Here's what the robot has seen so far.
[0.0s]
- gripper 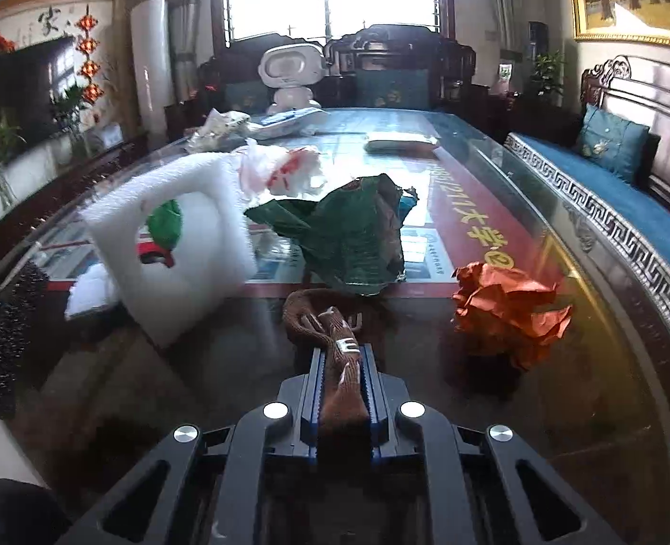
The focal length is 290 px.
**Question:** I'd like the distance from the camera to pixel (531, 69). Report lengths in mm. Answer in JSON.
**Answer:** {"estimate_mm": 1253}

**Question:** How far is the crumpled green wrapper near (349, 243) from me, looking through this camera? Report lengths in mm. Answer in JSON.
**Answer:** {"estimate_mm": 162}

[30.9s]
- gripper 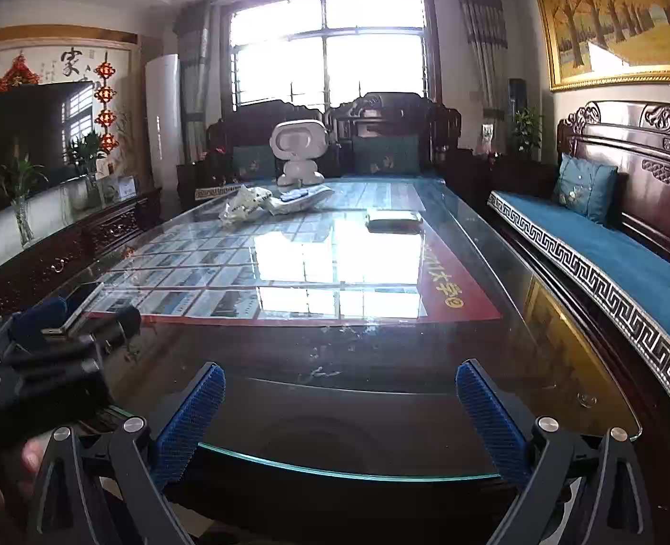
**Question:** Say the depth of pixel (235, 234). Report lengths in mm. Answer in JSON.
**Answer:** {"estimate_mm": 646}

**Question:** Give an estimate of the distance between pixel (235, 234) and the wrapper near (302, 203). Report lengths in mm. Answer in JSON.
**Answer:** {"estimate_mm": 220}

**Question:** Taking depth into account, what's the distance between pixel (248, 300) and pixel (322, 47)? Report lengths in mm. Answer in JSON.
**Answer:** {"estimate_mm": 2643}

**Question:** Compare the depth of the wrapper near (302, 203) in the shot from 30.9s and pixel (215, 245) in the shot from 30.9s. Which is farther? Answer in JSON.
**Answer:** {"estimate": "wrapper near (302, 203) in the shot from 30.9s"}

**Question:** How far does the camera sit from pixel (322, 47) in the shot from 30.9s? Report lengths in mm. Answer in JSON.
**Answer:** {"estimate_mm": 2045}

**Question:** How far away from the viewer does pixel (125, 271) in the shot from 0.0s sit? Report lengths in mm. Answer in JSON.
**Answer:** {"estimate_mm": 110}

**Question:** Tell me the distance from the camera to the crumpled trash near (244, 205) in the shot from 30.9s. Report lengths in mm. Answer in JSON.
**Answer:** {"estimate_mm": 724}

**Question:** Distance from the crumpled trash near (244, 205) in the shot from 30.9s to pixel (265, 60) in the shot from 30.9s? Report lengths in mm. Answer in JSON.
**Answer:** {"estimate_mm": 2342}

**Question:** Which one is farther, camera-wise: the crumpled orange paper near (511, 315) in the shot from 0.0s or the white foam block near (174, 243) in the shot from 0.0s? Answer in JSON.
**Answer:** {"estimate": "white foam block"}

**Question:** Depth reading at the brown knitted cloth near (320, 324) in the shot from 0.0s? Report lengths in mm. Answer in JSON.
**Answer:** {"estimate_mm": 134}

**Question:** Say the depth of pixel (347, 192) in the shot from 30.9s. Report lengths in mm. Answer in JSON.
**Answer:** {"estimate_mm": 1034}

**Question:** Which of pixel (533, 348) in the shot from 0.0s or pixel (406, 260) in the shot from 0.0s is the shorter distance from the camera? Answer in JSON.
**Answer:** {"estimate": "pixel (533, 348) in the shot from 0.0s"}

